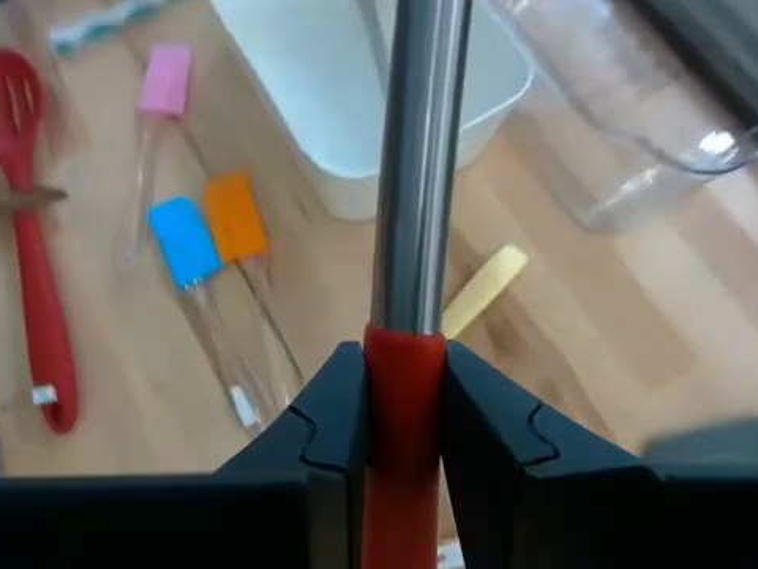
The estimated width of the red spoon handle located at (51, 357) is 2.1 centimeters.
Comparing the red grip located at (405, 357) and the red spoon handle located at (51, 357), the more distant object is the red spoon handle.
The red spoon handle located at (51, 357) lies at a distance from the metal shaft located at (444, 26) of about 30.1 centimeters.
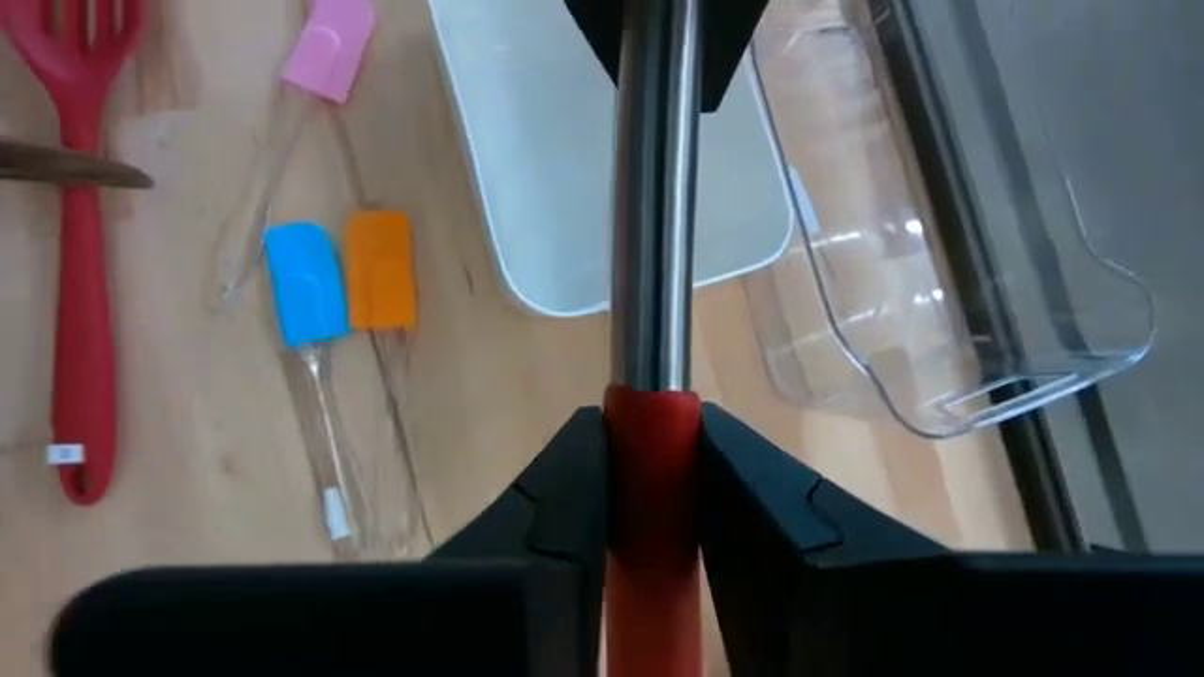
Comparing the red spoon handle located at (85, 369) and the metal shaft located at (663, 49), the more distant object is the red spoon handle.
The red grip located at (653, 630) lies at a distance from the metal shaft located at (663, 49) of about 9.0 centimeters.
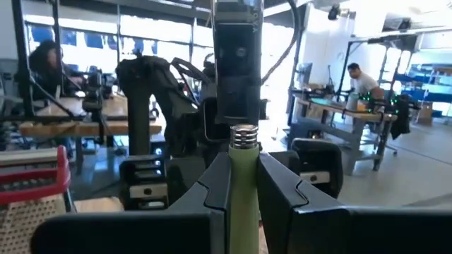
Comparing the metal coil located at (244, 131) and the red handle located at (25, 195), the more distant object is the red handle.
The red handle located at (25, 195) lies at a distance from the metal coil located at (244, 131) of about 42.0 centimeters.
